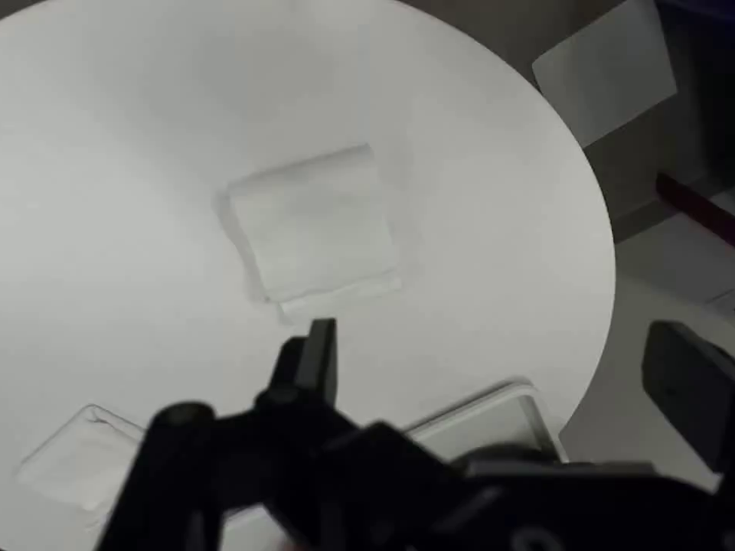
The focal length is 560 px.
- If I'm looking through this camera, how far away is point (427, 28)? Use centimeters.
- 50.5 cm
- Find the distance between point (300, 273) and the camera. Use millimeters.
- 620 mm
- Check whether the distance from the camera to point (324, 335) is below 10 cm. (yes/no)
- no
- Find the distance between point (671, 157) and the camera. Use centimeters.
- 143.5 cm
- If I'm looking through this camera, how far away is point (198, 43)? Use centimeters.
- 48.7 cm
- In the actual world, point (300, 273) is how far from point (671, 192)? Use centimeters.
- 120.4 cm
